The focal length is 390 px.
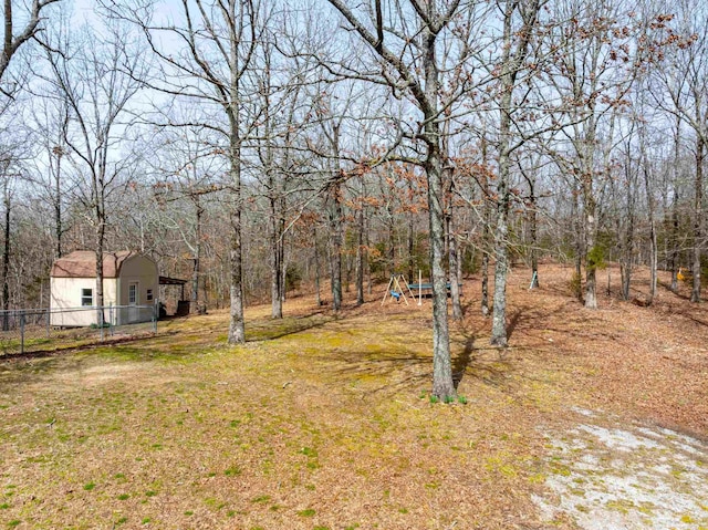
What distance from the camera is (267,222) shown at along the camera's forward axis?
1812 centimetres

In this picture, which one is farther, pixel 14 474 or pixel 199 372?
pixel 199 372

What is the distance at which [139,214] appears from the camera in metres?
22.8

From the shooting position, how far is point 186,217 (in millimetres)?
15680

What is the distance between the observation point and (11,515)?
3357 mm

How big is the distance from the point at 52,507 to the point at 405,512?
3.17 m

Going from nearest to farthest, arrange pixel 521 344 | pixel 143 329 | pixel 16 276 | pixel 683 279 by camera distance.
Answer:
pixel 521 344 → pixel 143 329 → pixel 683 279 → pixel 16 276

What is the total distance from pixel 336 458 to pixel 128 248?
32.6 meters

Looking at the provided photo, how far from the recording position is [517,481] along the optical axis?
4168 millimetres

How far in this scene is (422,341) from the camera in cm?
1098

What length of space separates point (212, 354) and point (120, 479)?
567cm

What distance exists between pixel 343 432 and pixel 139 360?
599cm

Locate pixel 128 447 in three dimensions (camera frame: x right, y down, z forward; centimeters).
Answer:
(-266, 216, 464)

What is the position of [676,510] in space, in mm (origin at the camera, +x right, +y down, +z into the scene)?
(3023, 2302, 3674)

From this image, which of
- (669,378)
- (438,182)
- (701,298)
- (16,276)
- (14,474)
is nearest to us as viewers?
(14,474)

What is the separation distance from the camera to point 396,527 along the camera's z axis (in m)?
3.41

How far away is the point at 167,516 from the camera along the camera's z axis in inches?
136

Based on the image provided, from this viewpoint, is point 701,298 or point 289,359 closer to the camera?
point 289,359

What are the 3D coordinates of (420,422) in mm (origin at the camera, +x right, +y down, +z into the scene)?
(973, 2283, 5695)

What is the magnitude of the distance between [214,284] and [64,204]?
13.4 metres

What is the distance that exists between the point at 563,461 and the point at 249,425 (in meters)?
4.01

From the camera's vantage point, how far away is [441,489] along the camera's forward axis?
402 cm

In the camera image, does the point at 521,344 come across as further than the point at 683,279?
No
